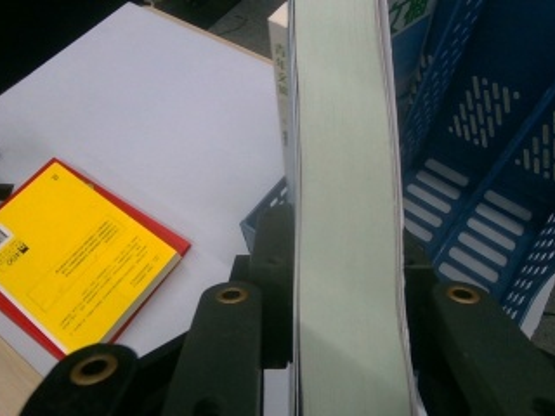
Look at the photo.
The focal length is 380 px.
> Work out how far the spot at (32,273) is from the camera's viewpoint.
approximately 42.3 cm
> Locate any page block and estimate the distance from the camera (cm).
(344,215), 7.4 cm
